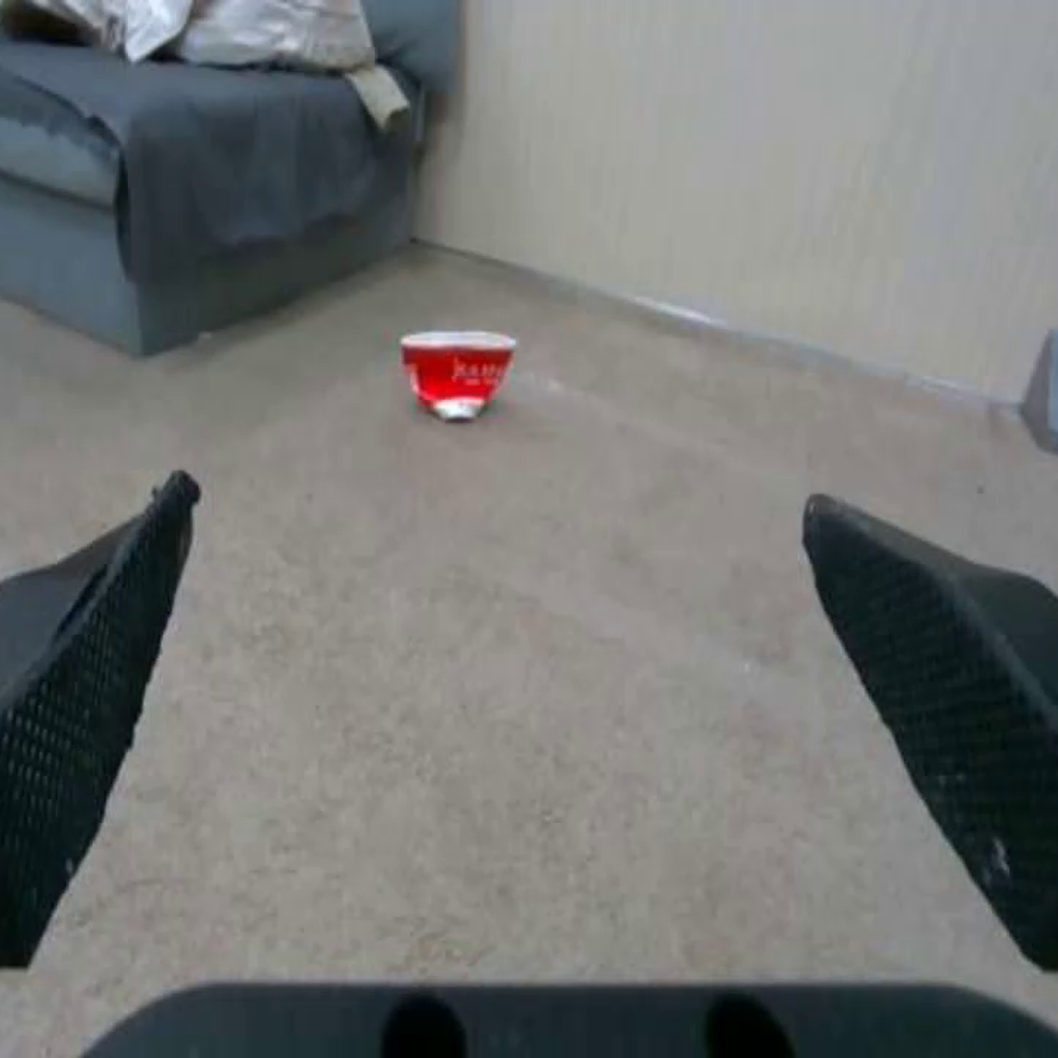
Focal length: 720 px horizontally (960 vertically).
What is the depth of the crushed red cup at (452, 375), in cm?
99.3
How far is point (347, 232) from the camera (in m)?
1.365
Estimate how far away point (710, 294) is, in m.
1.356
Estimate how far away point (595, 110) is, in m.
1.347
